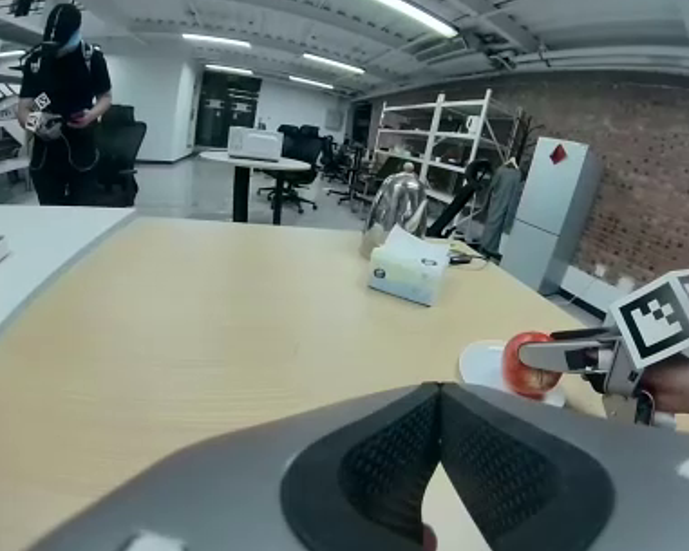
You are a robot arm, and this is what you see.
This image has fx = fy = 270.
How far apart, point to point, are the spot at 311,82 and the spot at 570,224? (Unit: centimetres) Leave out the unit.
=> 558
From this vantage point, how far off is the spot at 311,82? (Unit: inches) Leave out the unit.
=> 200
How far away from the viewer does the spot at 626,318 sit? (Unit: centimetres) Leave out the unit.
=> 15
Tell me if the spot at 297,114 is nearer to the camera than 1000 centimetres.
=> Yes
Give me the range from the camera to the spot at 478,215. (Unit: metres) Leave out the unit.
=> 3.06
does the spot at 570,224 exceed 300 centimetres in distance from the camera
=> No
